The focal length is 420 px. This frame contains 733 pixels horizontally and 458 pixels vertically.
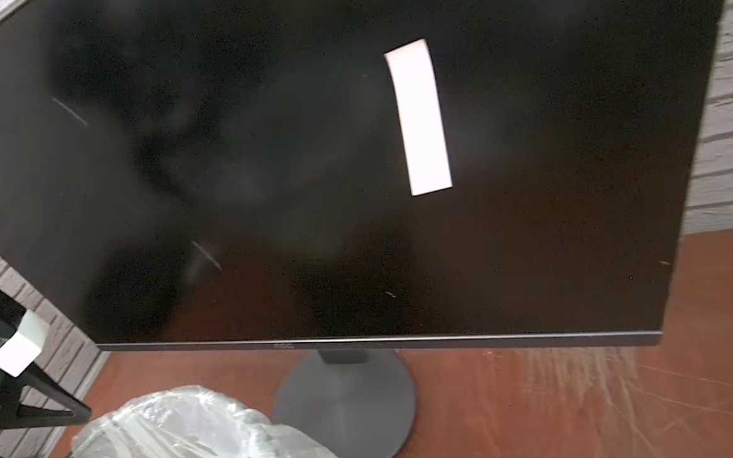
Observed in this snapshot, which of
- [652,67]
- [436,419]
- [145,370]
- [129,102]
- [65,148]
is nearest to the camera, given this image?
[652,67]

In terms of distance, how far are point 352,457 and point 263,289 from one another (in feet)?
0.80

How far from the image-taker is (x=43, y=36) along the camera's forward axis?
0.25 meters

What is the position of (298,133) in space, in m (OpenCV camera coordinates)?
(-0.046, -0.057, 0.275)

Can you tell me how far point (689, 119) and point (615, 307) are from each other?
0.13 meters

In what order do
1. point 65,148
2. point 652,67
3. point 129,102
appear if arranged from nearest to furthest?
point 652,67 → point 129,102 → point 65,148

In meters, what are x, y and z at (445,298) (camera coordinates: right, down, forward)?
(0.057, 0.052, 0.355)

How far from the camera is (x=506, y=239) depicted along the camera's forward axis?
30.9 cm

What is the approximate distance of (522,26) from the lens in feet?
0.75

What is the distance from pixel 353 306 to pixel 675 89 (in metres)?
0.24

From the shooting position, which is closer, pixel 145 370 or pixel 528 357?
pixel 528 357

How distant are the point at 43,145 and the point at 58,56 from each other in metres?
0.09

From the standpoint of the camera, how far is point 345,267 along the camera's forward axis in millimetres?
347

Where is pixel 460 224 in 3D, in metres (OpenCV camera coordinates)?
(0.058, -0.002, 0.306)

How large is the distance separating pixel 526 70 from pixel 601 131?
0.05 meters

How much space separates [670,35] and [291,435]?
0.27 meters

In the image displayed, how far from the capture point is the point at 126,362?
28.54 inches

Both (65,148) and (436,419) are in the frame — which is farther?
(436,419)

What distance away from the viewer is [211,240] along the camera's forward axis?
0.35 metres

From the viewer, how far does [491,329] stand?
0.37 meters

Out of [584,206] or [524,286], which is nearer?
[584,206]

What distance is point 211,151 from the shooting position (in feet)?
0.95

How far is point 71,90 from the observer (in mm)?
269
